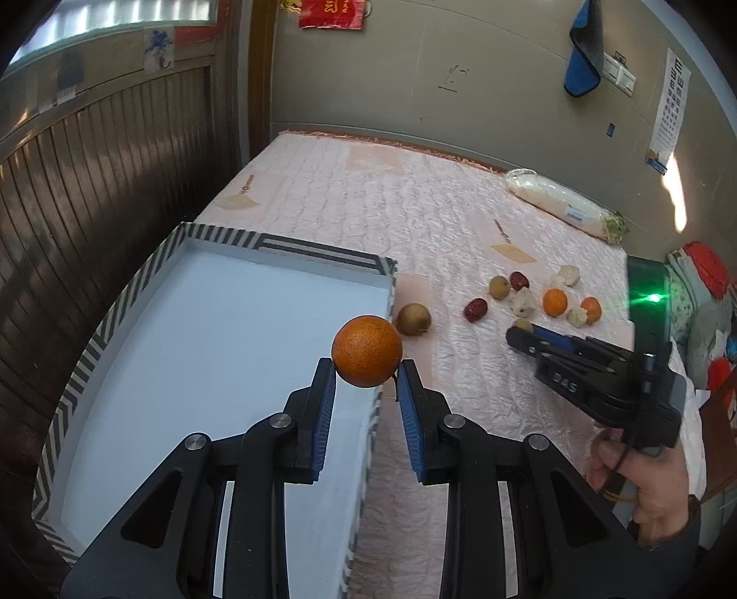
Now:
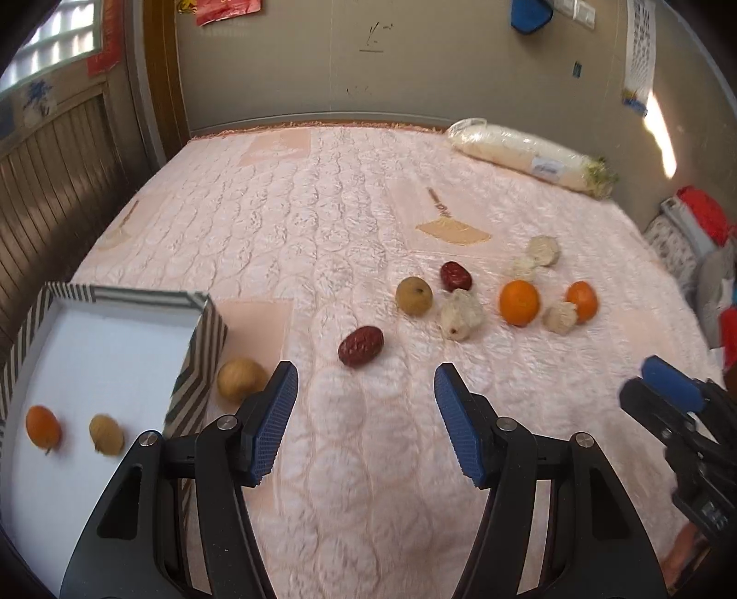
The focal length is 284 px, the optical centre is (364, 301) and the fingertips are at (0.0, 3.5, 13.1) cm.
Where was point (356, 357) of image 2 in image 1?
[476, 314]
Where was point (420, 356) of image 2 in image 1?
[504, 321]
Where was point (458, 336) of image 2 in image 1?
[523, 314]
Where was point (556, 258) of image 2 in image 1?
[576, 282]
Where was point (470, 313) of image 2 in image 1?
[531, 301]
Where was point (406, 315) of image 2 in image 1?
[493, 298]
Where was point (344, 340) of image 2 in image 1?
[467, 304]
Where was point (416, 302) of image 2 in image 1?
[503, 290]
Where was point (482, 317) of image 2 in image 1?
[536, 306]
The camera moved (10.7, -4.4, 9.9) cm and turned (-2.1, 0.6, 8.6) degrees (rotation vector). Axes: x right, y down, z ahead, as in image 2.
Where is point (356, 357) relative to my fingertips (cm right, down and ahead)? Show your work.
Same point in image 1: (476, 314)
Lens distortion: too large to triangulate
Depth by eye ≈ 15.5 cm
Right of the camera = (x − centre x) × depth ÷ focal length = (356 − 364) × 15.5 ÷ 284 = -0.4 cm
Down from the camera = (y − centre y) × depth ÷ focal length = (357 − 301) × 15.5 ÷ 284 = 3.1 cm
Offset = (right, down, depth) − fingertips = (-0.4, 3.1, 15.5) − (0.0, 3.5, 13.1) = (-0.4, -0.4, 2.4) cm
Between the fingers? no
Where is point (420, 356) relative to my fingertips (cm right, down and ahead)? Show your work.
Same point in image 1: (504, 321)
Lens distortion: too large to triangulate
Depth by eye ≈ 17.0 cm
Right of the camera = (x − centre x) × depth ÷ focal length = (420 − 364) × 17.0 ÷ 284 = 3.4 cm
Down from the camera = (y − centre y) × depth ÷ focal length = (356 − 301) × 17.0 ÷ 284 = 3.3 cm
Offset = (right, down, depth) − fingertips = (3.4, 3.3, 17.0) − (0.0, 3.5, 13.1) = (3.4, -0.2, 3.9) cm
Between the fingers? no
